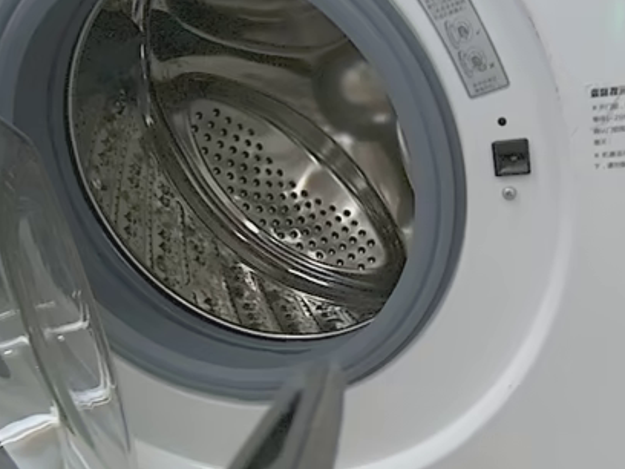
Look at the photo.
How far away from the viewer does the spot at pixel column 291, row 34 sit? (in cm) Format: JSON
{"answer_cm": 87.9}
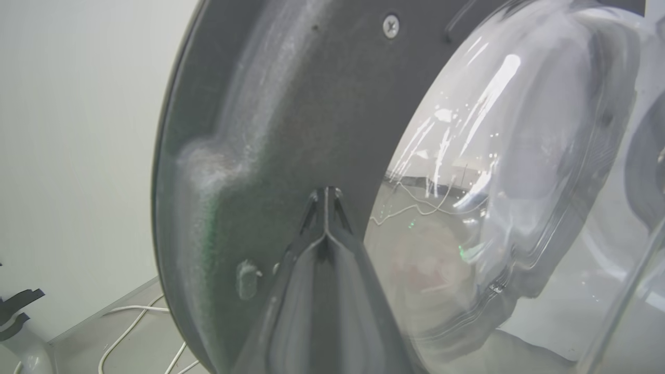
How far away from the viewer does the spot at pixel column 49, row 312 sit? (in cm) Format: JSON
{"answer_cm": 56.8}
